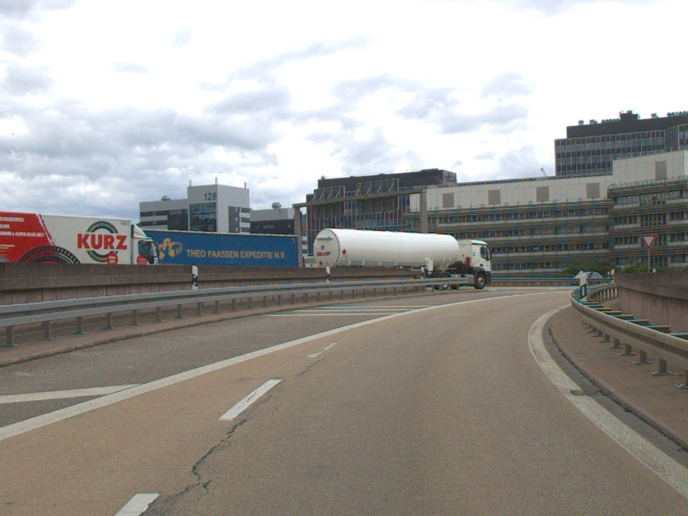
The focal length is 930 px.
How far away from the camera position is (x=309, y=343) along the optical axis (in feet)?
57.7

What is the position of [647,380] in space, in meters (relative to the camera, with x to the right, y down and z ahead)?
(3.83, 1.47, 11.62)

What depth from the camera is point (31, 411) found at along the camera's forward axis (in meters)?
9.36

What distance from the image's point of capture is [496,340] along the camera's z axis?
19078 millimetres

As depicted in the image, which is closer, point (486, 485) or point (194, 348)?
point (486, 485)

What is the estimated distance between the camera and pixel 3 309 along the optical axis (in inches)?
551

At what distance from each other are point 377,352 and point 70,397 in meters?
6.71

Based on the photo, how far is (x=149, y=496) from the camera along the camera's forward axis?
6184 millimetres

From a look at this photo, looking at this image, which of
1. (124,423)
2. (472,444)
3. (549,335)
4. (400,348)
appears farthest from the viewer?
(549,335)

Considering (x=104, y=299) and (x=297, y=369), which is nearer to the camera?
(x=297, y=369)

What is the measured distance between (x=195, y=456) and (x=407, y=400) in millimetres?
3653

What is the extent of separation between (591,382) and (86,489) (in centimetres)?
784

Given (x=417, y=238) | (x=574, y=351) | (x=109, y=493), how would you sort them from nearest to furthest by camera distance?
(x=109, y=493)
(x=574, y=351)
(x=417, y=238)

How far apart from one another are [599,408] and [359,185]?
66220mm

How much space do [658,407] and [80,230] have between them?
39555 millimetres

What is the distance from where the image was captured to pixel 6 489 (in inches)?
248

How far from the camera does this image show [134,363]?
13796 millimetres

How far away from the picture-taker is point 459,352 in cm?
1628

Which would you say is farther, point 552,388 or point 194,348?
point 194,348

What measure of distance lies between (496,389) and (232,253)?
54887 millimetres

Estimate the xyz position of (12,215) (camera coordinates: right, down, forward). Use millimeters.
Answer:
(-15173, -1875, 43412)

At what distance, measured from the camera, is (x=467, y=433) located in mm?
8535

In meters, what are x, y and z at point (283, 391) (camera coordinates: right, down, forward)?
(-0.72, 1.51, 11.14)
